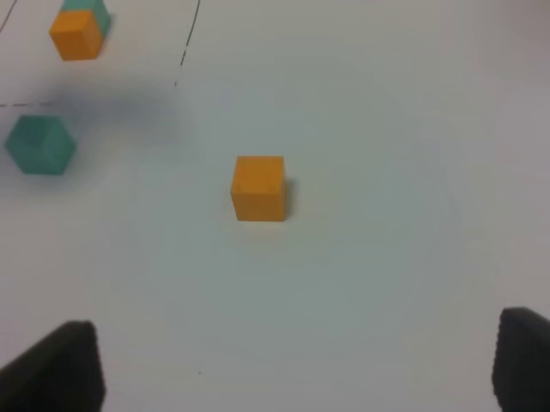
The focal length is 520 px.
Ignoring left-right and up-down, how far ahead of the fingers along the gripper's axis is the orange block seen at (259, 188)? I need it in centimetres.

28.6 cm.

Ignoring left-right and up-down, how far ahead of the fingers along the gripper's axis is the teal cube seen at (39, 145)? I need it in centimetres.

35.9 cm.

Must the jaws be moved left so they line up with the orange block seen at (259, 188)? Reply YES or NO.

YES.

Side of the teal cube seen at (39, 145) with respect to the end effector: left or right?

Left.

